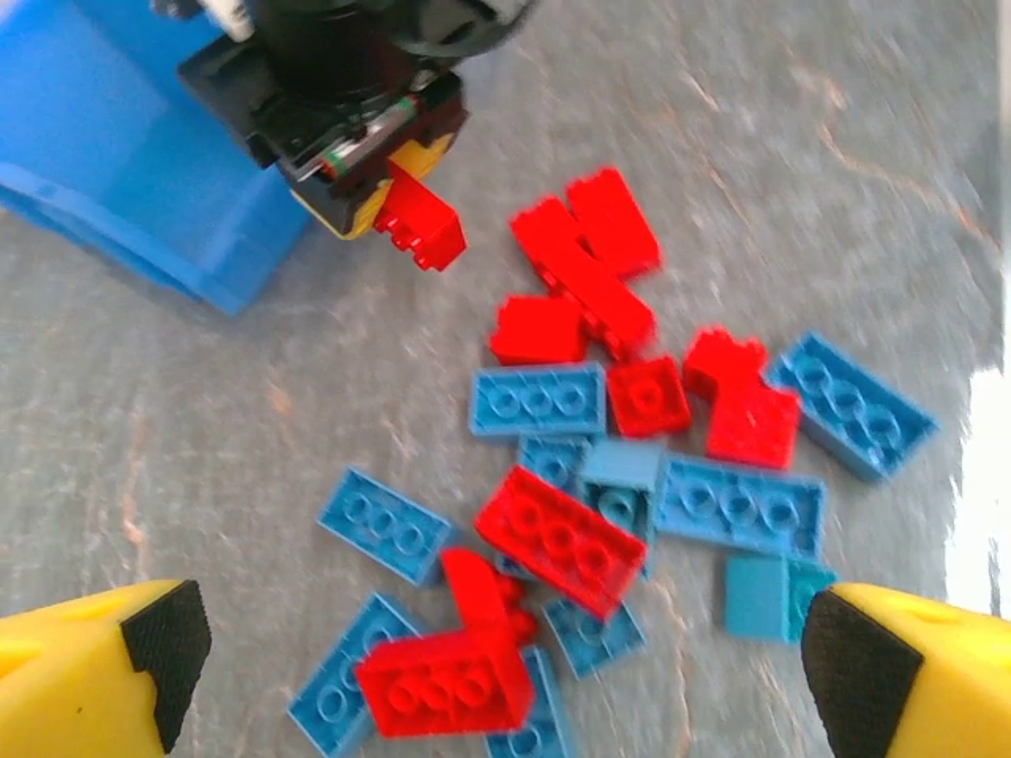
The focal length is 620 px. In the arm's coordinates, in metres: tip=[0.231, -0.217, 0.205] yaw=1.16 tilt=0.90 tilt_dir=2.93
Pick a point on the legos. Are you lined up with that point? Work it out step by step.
Legos: pixel (631, 458)
Spot straight below the gripper: (619, 639)
Gap right in the picture ≈ 0.012 m
Gap up in the picture ≈ 0.074 m
Picture right, in the arm's axes = (cos(yaw), sin(yaw)) = (cos(1.16), sin(1.16)) = (0.399, 0.917)
Picture up, in the arm's axes = (-sin(yaw), cos(yaw)) = (-0.917, 0.399)
Move = gap right × picture right + gap up × picture up = 0.012 × (0.399, 0.917) + 0.074 × (-0.917, 0.399) = (-0.063, 0.041) m
New position = tip + move = (0.231, -0.217) + (-0.063, 0.041) = (0.168, -0.176) m
Distance to move = √((-0.063)² + 0.041²) = 0.075 m
Lined up (within 0.02 m)? 0.075 ≥ 0.02, so no
